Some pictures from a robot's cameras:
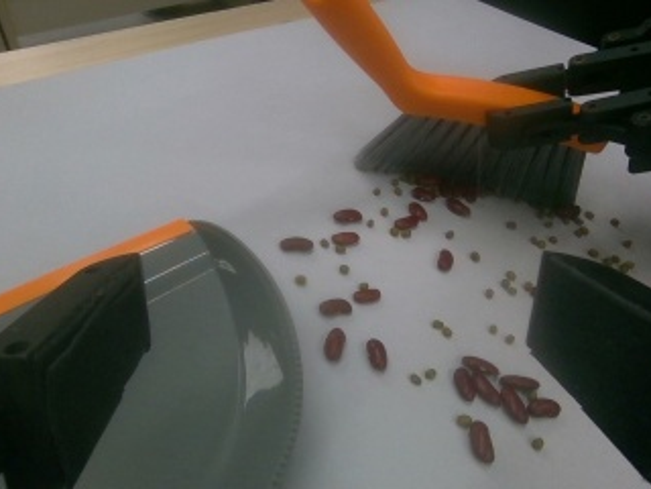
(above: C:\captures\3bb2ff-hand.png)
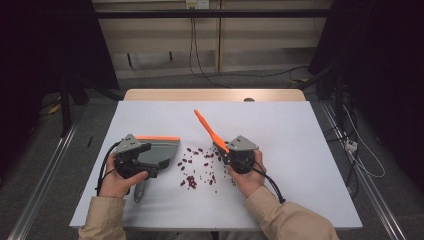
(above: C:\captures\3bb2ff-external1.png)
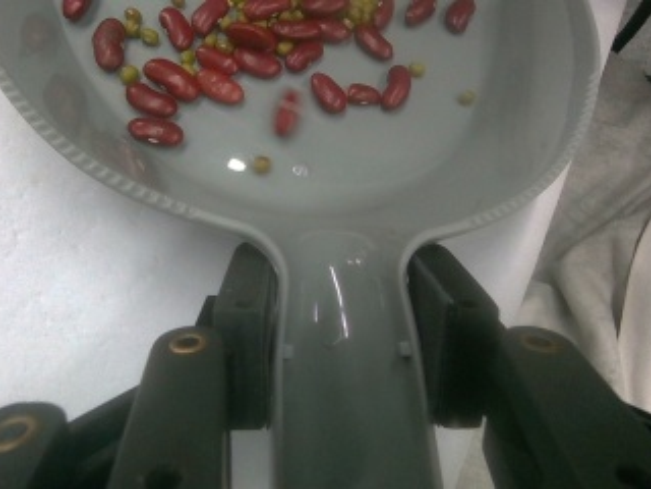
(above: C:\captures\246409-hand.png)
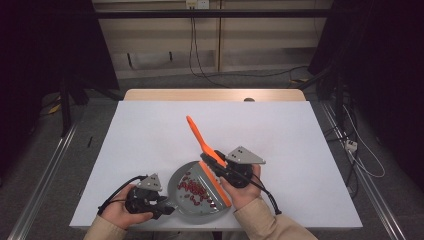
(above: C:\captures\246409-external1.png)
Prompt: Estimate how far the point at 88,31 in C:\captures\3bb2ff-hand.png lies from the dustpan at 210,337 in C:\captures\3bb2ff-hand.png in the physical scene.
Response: 1.518m.

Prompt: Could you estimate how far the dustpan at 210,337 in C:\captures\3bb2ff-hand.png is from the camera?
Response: 0.193m.

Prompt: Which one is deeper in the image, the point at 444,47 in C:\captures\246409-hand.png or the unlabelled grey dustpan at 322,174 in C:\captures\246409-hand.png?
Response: The point at 444,47 in C:\captures\246409-hand.png.

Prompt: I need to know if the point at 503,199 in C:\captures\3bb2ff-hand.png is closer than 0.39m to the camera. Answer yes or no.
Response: Yes.

